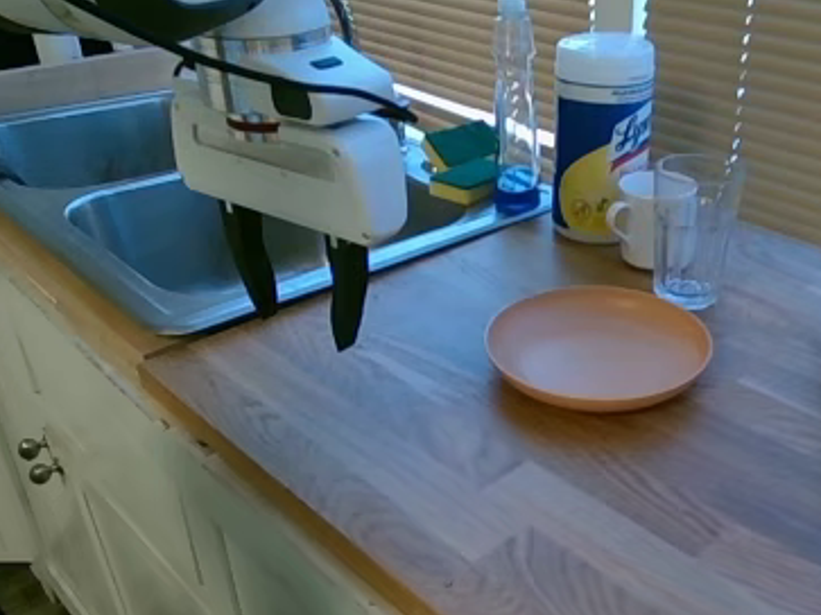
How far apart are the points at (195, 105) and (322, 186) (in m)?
0.122
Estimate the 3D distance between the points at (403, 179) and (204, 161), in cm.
16.5
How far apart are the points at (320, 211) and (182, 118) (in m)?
0.137
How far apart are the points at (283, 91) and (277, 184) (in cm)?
8.1
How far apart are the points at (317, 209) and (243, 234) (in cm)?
10.3
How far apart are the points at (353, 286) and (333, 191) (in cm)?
8.1
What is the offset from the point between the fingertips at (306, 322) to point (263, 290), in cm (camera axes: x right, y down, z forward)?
-3.5, -2.5, 0.7
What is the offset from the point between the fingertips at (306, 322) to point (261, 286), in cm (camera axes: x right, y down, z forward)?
-3.6, -2.8, 0.4
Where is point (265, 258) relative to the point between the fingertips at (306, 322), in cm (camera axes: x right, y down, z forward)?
-3.1, -4.8, 0.0
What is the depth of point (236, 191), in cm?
62.7
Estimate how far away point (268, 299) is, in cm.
69.2
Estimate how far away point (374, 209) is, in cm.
55.8
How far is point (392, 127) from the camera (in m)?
0.563
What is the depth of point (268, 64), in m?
0.531
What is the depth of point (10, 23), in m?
0.509
